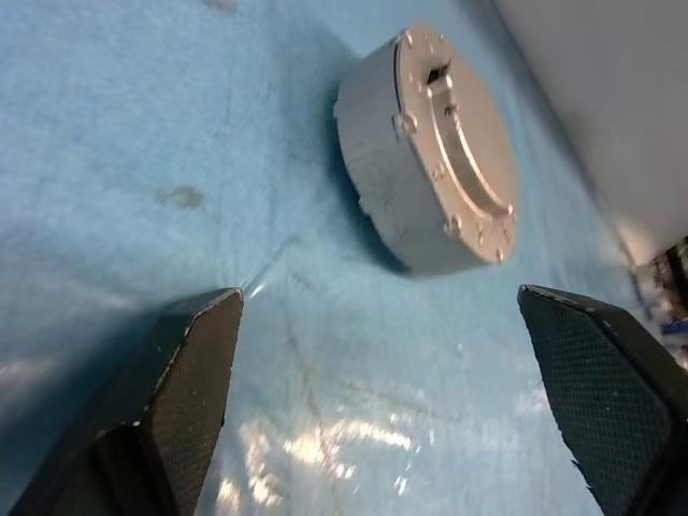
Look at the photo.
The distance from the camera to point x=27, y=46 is 0.084m.
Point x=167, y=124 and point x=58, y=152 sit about 0.027m from each other.
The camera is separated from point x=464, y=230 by 0.130m.
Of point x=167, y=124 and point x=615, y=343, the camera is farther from point x=167, y=124.
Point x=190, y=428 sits 0.070m from the camera.
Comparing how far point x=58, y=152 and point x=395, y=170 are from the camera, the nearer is point x=58, y=152.
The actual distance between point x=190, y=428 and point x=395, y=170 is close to 0.090m.
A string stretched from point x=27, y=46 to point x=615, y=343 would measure 0.124m.
